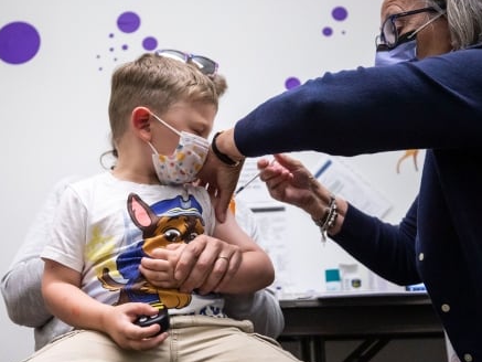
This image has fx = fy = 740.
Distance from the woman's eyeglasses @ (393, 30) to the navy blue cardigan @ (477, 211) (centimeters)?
37.0 cm
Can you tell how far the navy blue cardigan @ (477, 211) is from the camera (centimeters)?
113.2 cm
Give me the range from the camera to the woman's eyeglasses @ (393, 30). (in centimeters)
130.0 cm
